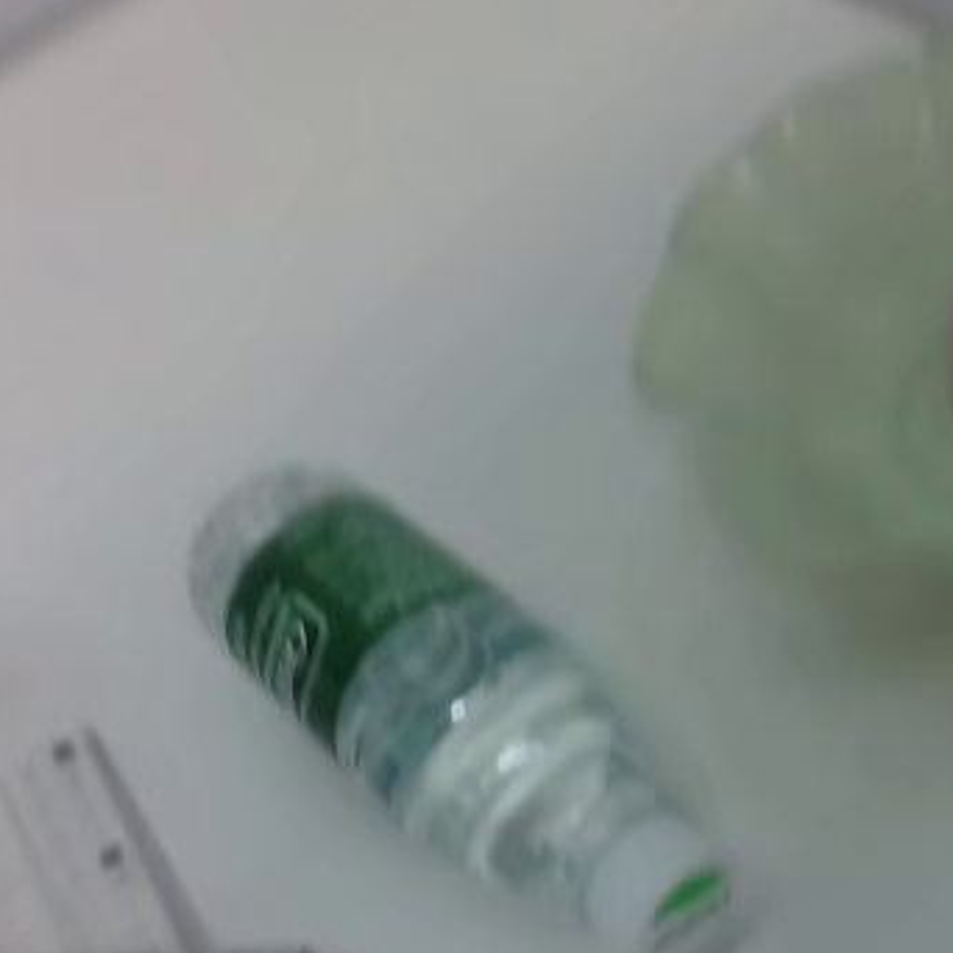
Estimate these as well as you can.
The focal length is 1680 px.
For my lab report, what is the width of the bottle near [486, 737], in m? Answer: roughly 0.056 m
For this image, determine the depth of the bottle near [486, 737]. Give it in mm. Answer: It's 383 mm away.
